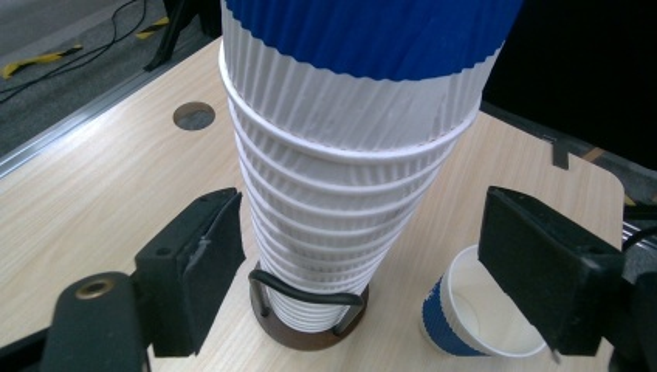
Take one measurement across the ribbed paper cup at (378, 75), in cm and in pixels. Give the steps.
True size: about 6.8 cm
Edges: (230, 75), (487, 75)
Size in the image = 487 - 230 = 257 px
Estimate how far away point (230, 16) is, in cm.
7.9
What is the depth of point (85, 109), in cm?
121.0
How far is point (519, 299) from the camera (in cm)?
7.4
